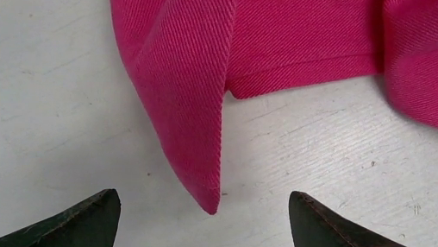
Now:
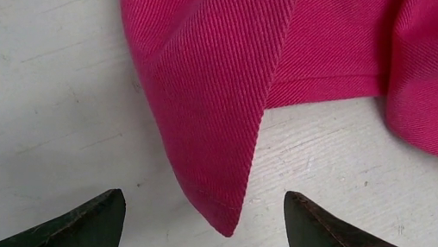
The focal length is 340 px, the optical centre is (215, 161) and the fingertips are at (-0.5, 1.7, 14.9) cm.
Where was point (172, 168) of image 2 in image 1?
[165, 156]
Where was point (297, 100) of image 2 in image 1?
[282, 86]
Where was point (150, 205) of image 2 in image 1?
[160, 191]
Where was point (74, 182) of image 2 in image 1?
[93, 174]
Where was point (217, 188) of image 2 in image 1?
[197, 171]
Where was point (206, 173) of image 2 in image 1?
[187, 157]
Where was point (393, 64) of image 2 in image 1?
[386, 41]
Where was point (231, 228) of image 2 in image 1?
[213, 206]
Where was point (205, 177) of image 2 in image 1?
[187, 161]
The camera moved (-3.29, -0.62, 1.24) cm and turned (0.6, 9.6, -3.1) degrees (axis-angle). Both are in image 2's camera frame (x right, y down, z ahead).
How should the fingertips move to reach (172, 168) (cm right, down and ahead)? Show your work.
Same point in image 1: (165, 156)
Lens distortion: small
Corrected for the turn = (165, 156) rotated by (-0.6, -9.6, 3.1) degrees = (105, 155)
Shift in x = 105 − 172 = -67 px
Pixels from centre = 105 − 215 = -110 px
Depth = (focal length × move right − pixels from centre × move ahead) / shift = (340 × (-3.29) − (-110) × 1.24) / (-67) = (-1118.6 − (-136.4)) / (-67) = -982.2 / (-67) = 14.7 cm
Right of the camera = (x − centre x) × depth / focal length = (172 − 215) × 14.7 / 340 = -1.9 cm
Down from the camera = (y − centre y) × depth / focal length = (168 − 161) × 14.7 / 340 = 0.3 cm
From the fingertips = (right, down, depth) − fingertips = (-1.9, 0.3, 14.7) − (-0.5, 1.7, 14.9) = (-1.4, -1.4, -0.2) cm
Between the fingers? maybe
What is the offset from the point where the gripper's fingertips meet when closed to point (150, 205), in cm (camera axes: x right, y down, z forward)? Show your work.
Same point in image 1: (160, 191)
Lens distortion: small
Corrected for the turn = (160, 191) rotated by (-0.6, -9.6, 3.1) degrees = (98, 191)
Shift in x = 98 − 150 = -52 px
Pixels from centre = 98 − 215 = -117 px
Depth = (focal length × move right − pixels from centre × move ahead) / shift = (340 × (-3.29) − (-117) × 1.24) / (-52) = (-1118.6 − (-145.08)) / (-52) = -973.52 / (-52) = 18.7 cm
Right of the camera = (x − centre x) × depth / focal length = (150 − 215) × 18.7 / 340 = -3.6 cm
Down from the camera = (y − centre y) × depth / focal length = (205 − 161) × 18.7 / 340 = 2.4 cm
From the fingertips = (right, down, depth) − fingertips = (-3.6, 2.4, 18.7) − (-0.5, 1.7, 14.9) = (-3.1, 0.7, 3.8) cm
Between the fingers? no
